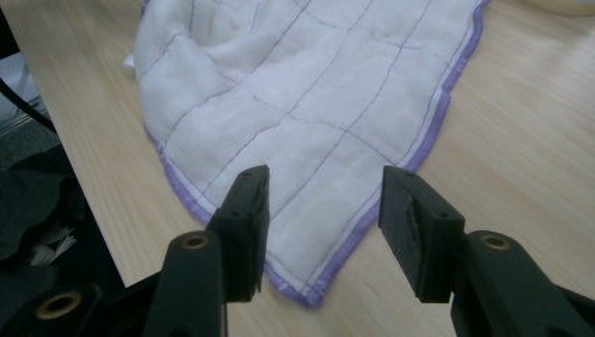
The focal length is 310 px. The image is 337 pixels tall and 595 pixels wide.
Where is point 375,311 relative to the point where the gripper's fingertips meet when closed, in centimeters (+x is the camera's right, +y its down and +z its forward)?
(2.7, 5.8, 2.5)

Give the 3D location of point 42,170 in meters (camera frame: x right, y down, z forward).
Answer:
(-0.254, 0.002, 0.302)

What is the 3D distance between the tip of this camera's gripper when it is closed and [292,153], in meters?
0.074

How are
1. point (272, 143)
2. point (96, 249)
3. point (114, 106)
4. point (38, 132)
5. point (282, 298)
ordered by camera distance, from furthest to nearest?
point (38, 132) > point (96, 249) > point (114, 106) > point (272, 143) > point (282, 298)

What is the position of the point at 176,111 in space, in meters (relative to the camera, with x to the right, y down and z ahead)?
(-0.081, -0.038, 0.204)

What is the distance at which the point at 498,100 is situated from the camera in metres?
0.191

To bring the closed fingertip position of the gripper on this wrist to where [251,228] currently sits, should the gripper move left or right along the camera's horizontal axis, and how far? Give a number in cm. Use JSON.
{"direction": "left", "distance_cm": 2.0}

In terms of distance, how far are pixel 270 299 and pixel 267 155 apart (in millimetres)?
82

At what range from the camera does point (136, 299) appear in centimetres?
6.2

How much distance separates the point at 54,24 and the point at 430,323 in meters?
0.370

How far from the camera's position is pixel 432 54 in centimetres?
21.6

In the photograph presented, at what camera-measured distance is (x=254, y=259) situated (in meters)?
0.076

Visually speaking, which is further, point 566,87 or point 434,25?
point 434,25

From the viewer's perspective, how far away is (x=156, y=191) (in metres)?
0.179

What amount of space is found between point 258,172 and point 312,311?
8.0 cm

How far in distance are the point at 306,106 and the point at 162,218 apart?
112 millimetres

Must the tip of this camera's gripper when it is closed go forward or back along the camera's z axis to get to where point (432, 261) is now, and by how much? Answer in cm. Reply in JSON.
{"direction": "back", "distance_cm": 4.2}

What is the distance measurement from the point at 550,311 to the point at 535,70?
0.691ft

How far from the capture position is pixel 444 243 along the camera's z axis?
6.9 centimetres

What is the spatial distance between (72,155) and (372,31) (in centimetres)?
23.0

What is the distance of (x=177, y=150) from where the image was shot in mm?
193

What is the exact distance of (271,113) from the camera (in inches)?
7.93

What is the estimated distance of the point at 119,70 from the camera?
0.774 feet

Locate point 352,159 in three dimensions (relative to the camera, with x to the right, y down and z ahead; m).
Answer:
(0.033, -0.005, 0.178)

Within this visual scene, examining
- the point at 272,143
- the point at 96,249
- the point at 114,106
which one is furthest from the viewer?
the point at 96,249

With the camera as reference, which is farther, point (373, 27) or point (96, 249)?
point (96, 249)

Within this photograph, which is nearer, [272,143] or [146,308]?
[146,308]
